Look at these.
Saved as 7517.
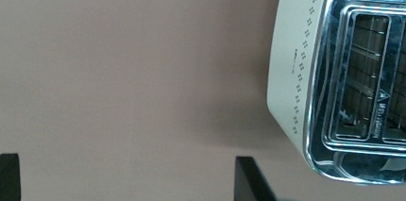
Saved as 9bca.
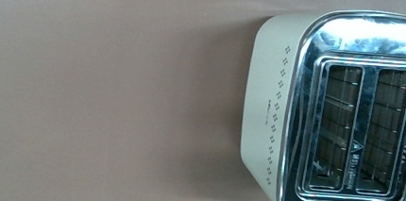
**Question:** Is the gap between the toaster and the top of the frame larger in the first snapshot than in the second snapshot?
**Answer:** no

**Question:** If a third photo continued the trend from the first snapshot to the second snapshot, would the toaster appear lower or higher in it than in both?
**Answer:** lower

